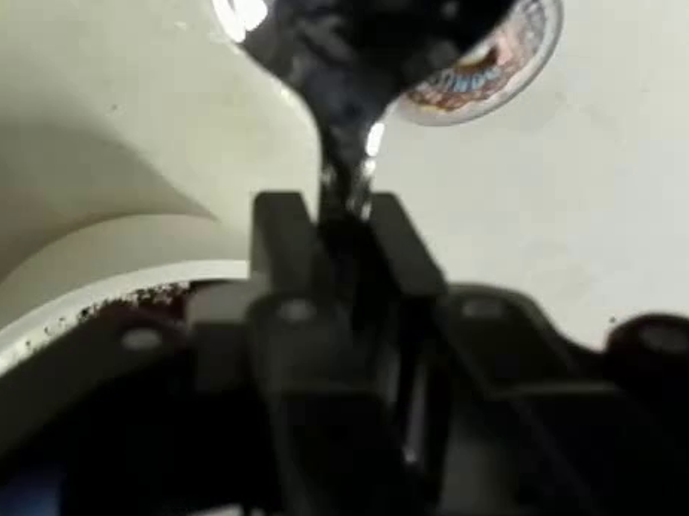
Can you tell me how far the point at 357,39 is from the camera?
15.1cm

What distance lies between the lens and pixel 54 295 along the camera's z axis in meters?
0.300

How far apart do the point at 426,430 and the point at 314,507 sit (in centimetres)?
5.0

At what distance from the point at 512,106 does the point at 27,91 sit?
165 mm

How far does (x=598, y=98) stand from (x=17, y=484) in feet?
1.065

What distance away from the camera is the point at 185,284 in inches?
12.61

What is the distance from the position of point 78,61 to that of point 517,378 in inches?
8.56

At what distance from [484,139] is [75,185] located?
14.1 cm

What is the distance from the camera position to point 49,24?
29.0cm

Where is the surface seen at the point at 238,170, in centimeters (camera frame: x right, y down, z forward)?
(-3.4, -2.8, 35.5)

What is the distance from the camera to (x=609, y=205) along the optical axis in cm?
43.3

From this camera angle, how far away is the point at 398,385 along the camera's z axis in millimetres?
147

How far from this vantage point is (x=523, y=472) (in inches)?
4.21

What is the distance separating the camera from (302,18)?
15.0 cm

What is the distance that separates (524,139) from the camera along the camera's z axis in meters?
0.392

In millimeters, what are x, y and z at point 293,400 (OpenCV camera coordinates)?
(-5, 13, 105)

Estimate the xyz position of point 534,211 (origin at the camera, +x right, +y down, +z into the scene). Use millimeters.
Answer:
(68, -18, 422)
